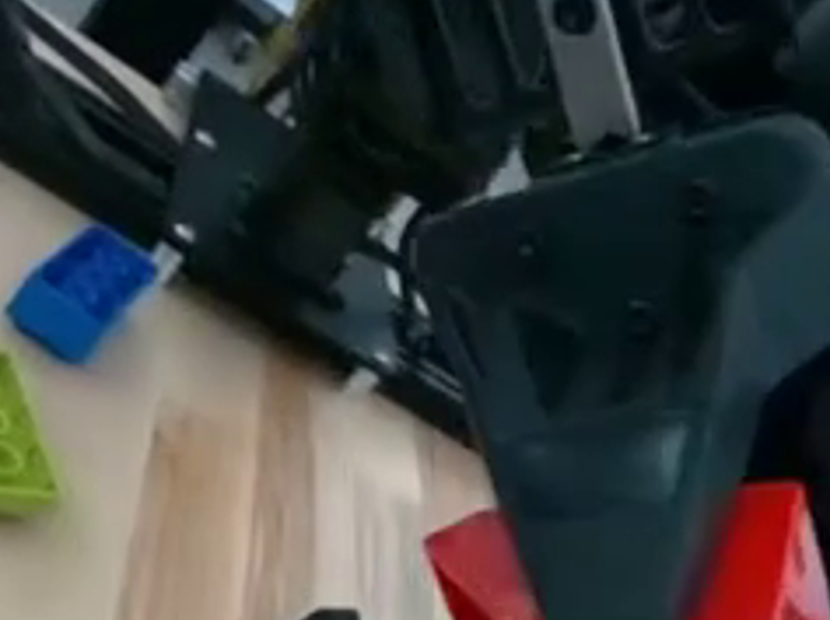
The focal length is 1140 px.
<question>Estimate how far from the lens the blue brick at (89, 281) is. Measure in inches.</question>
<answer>It's roughly 16.6 in from the lens.</answer>
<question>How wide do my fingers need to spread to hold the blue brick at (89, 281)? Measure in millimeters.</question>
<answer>About 32 mm.</answer>
